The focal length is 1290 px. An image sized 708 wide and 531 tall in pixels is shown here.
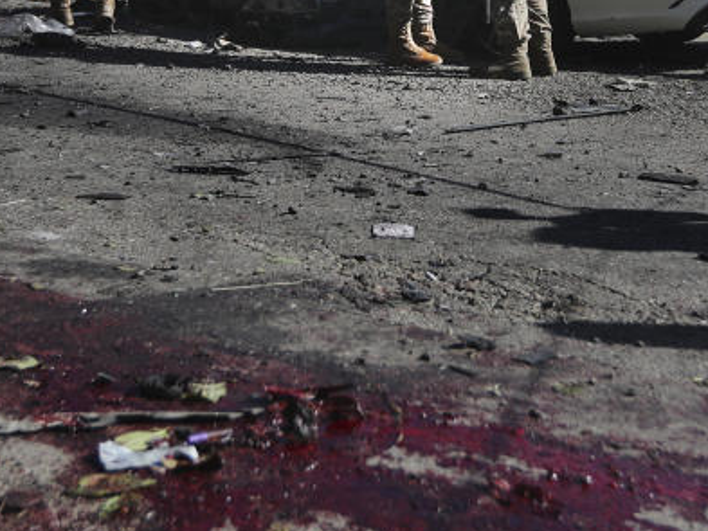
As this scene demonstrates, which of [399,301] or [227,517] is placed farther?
[399,301]

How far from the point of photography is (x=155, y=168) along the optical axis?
497 cm

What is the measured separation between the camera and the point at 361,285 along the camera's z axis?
347 cm

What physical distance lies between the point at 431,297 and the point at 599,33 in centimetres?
503

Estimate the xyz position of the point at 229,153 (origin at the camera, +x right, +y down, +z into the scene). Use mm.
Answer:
(-501, -455, 5258)

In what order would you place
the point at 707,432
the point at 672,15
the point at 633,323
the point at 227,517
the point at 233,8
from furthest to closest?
the point at 233,8
the point at 672,15
the point at 633,323
the point at 707,432
the point at 227,517

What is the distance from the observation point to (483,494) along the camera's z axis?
2.24m

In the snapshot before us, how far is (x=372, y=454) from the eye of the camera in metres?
2.38

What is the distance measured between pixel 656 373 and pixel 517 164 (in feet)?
7.83

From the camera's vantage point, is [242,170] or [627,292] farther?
[242,170]

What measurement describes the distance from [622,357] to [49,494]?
1347 millimetres

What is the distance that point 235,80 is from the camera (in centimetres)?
736

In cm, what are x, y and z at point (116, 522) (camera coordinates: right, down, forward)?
(-38, 41, 213)

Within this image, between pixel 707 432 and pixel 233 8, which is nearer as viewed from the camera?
pixel 707 432

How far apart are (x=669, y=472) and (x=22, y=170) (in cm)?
319

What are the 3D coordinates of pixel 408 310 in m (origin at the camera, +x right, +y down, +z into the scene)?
(0.14, 0.11, 3.25)

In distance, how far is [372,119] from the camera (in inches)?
242

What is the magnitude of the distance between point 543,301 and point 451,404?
830 mm

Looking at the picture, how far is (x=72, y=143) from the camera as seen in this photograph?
5.42 meters

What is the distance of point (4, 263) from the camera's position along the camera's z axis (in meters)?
3.63

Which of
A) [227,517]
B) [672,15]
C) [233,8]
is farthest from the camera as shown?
[233,8]

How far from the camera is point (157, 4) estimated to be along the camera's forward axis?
10.2 metres

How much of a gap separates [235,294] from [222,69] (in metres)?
4.64
